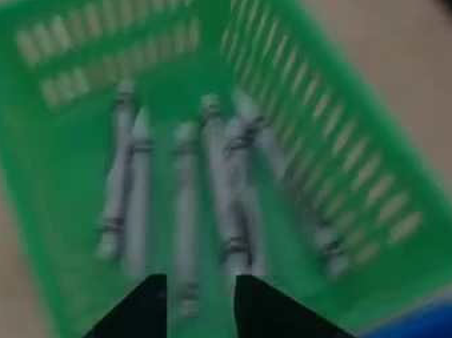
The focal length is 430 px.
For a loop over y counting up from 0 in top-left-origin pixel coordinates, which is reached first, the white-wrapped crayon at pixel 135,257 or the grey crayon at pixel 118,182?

The grey crayon.

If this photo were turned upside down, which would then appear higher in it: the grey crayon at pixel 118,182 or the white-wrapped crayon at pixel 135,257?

The white-wrapped crayon.

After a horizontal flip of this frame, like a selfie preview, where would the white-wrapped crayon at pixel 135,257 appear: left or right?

Right.

